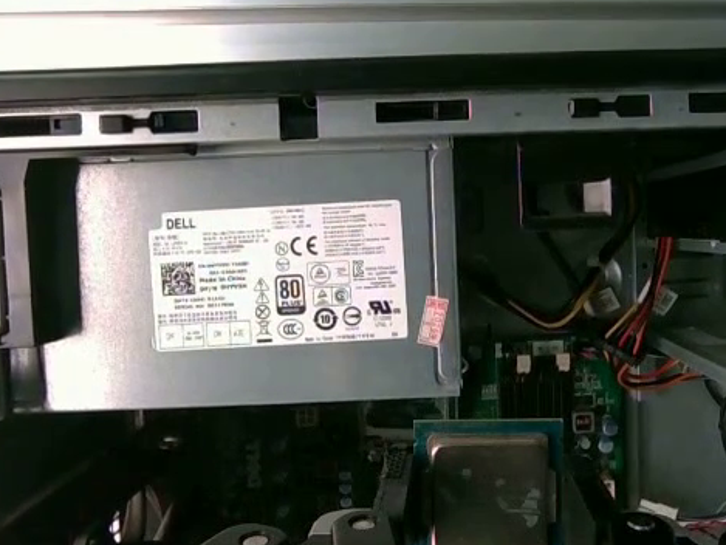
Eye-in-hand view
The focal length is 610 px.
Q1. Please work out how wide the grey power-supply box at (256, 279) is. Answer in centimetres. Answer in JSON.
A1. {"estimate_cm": 7.6}

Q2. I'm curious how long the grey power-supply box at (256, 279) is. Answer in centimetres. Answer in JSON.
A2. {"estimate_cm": 11.5}

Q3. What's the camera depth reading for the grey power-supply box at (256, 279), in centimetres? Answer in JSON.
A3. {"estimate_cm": 18.7}

